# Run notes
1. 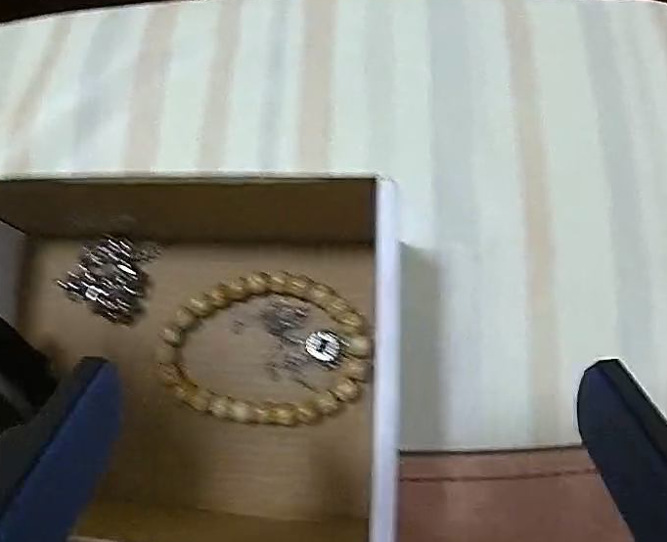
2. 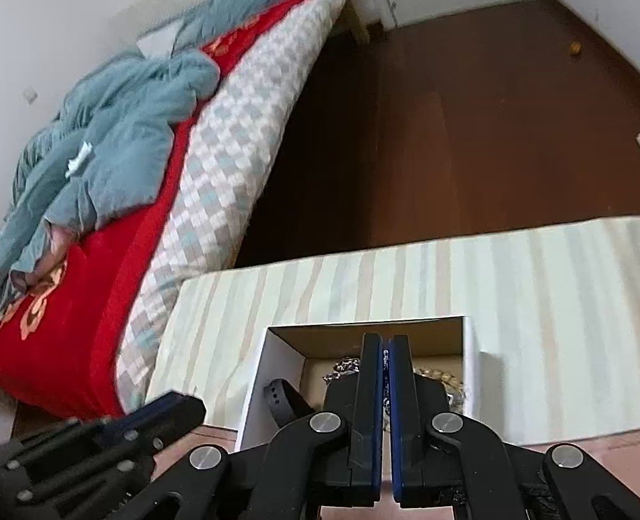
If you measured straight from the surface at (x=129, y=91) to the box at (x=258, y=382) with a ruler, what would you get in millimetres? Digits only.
978

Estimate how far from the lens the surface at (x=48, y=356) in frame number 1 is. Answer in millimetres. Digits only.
248

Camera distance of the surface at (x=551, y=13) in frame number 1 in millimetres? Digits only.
269

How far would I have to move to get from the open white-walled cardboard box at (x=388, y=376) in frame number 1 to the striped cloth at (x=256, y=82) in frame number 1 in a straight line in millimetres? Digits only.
167

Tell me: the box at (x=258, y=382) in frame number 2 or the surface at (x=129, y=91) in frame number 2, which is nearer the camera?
box at (x=258, y=382) in frame number 2

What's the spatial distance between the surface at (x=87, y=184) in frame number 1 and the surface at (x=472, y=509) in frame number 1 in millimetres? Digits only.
191

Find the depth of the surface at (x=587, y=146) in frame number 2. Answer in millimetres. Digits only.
897

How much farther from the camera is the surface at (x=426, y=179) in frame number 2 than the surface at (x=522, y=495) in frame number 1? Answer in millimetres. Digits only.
880

